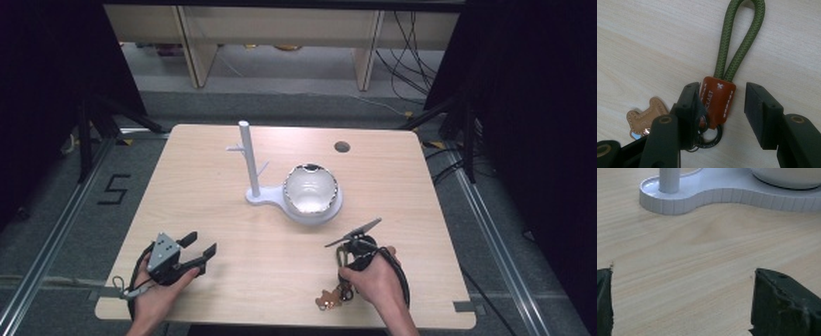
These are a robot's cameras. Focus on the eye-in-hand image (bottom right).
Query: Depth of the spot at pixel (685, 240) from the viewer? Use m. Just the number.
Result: 0.223
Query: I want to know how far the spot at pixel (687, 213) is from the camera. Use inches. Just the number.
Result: 10.3
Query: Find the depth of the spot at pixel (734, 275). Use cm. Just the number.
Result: 19.6
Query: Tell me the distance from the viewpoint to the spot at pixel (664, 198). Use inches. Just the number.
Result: 9.8
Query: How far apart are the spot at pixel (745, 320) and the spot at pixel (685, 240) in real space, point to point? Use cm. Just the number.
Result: 8.8
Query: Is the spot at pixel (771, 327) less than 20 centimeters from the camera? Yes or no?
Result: Yes
